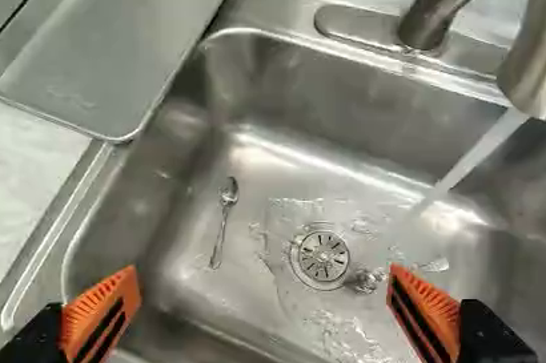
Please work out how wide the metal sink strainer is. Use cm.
It's about 9.7 cm across.
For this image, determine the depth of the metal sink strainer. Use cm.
It's roughly 53.3 cm from the lens.
